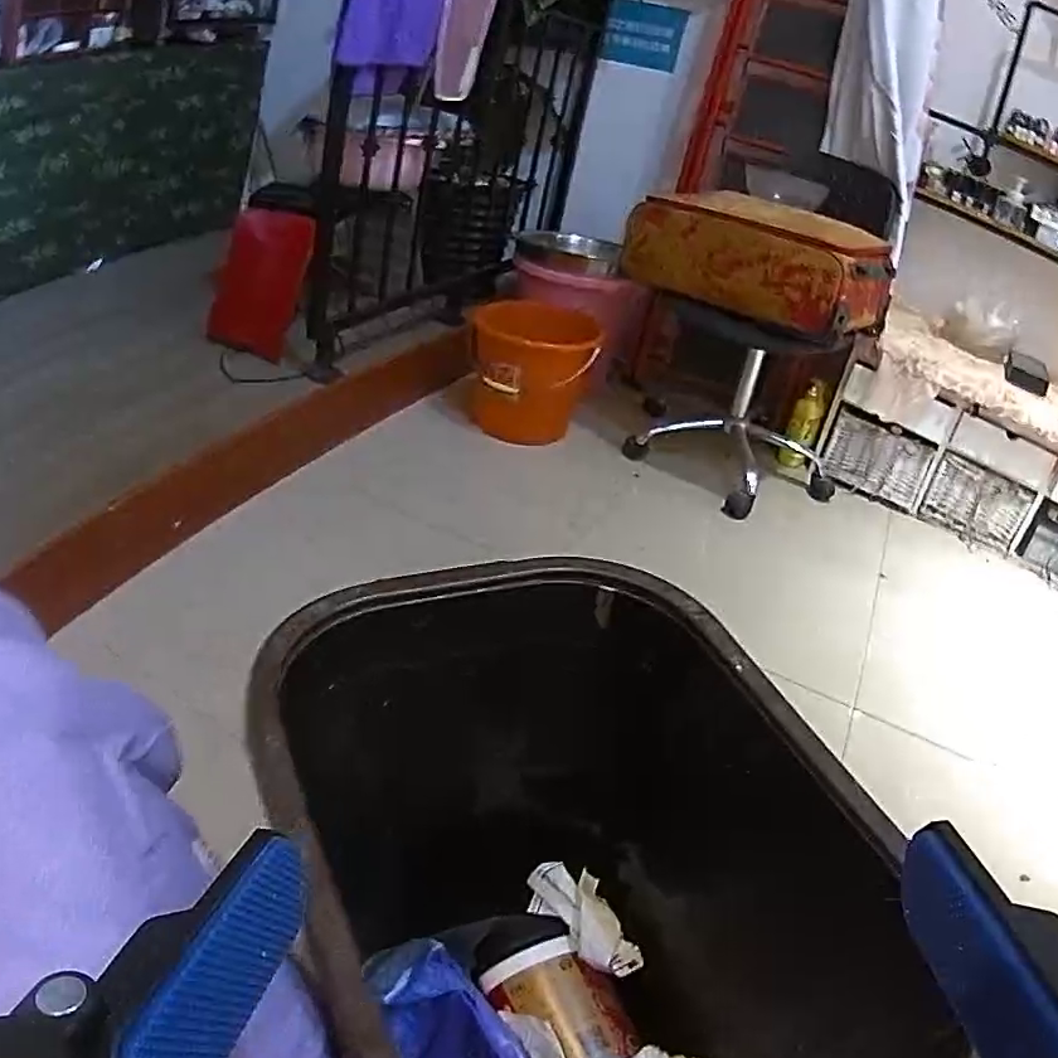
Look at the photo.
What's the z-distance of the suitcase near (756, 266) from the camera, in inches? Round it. Roughly 54in.
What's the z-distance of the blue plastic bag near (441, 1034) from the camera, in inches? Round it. Roughly 15in.
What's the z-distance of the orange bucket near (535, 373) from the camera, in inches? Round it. Roughly 63in.
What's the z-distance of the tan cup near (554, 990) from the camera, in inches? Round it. Roughly 17in.
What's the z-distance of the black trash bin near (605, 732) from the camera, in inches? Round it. Roughly 16in.
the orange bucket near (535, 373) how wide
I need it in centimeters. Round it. roughly 27cm
